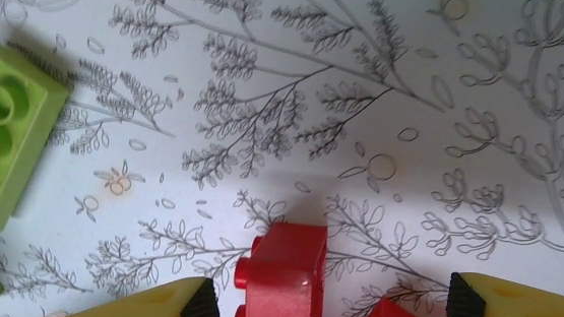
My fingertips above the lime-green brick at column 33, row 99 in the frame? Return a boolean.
False.
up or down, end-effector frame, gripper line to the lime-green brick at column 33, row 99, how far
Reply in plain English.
The lime-green brick at column 33, row 99 is 2.9 centimeters up.
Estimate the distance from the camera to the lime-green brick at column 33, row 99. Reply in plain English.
Roughly 13.3 centimeters.
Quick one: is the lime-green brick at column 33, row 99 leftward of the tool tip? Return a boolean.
True
